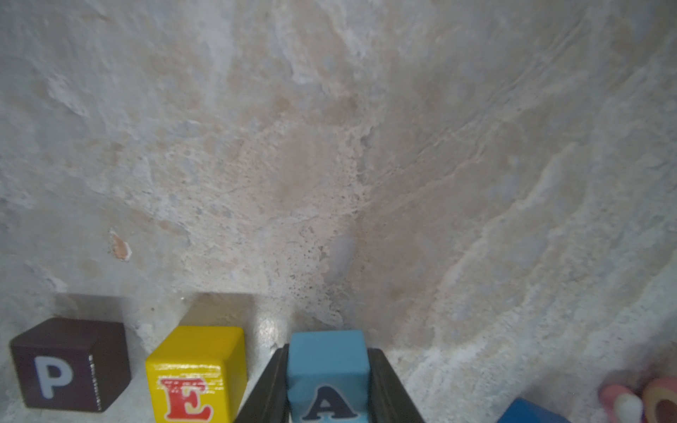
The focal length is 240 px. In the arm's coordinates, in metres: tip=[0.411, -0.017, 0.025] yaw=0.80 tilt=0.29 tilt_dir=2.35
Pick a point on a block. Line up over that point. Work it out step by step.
Block: pixel (326, 370)
Going straight down, the gripper lands at: (329, 360)
Gap right in the image ≈ -0.001 m
Gap up in the image ≈ 0.004 m
Image right, in the arm's axes = (cos(yaw), sin(yaw)) = (cos(0.80), sin(0.80)) = (0.697, 0.717)
Image up, in the arm's axes = (-sin(yaw), cos(yaw)) = (-0.717, 0.697)
Move = gap right * image right + gap up * image up = -0.001 * (0.697, 0.717) + 0.004 * (-0.717, 0.697) = (-0.004, 0.002) m
Target = tip + move = (0.411, -0.017) + (-0.004, 0.002) = (0.407, -0.015) m
Distance to move = sqrt((-0.004)^2 + 0.002^2) = 0.004 m
Lined up before the move (within 0.02 m)? 0.004 < 0.02, so yes
